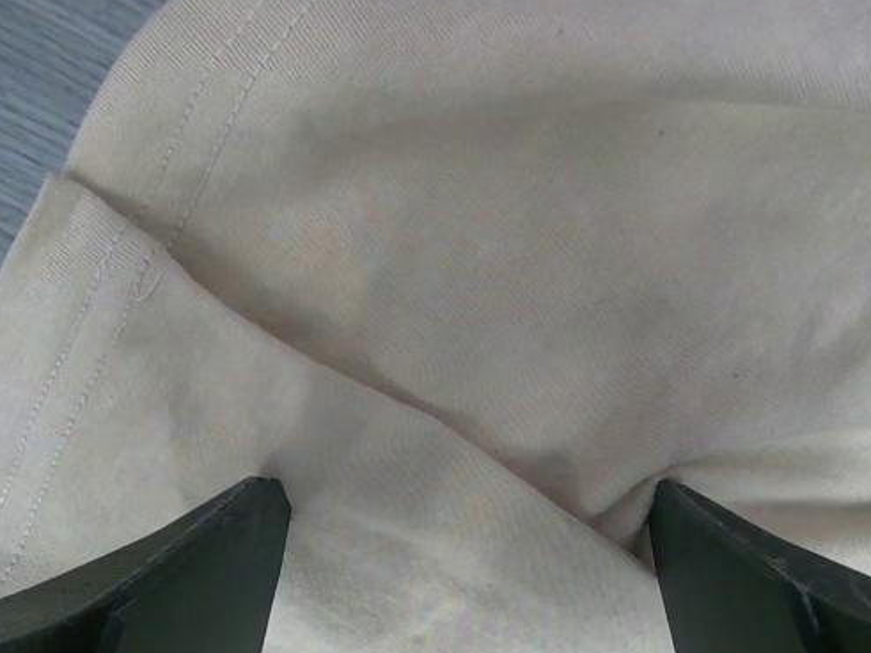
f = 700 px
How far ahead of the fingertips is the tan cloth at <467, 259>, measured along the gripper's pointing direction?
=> 2.6 cm
